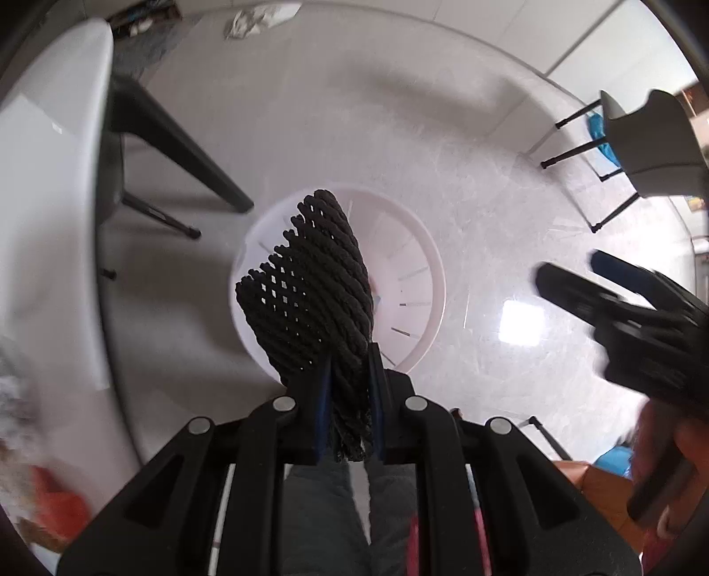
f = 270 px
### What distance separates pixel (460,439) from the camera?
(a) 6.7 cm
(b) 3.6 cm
(a)

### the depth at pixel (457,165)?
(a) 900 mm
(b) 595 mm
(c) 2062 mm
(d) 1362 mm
(a)

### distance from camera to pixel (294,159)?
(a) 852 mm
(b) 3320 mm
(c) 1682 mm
(a)

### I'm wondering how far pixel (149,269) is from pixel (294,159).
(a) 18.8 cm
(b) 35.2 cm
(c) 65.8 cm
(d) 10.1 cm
(c)

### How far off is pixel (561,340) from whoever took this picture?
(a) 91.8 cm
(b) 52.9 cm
(a)

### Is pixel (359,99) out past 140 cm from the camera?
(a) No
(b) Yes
(a)

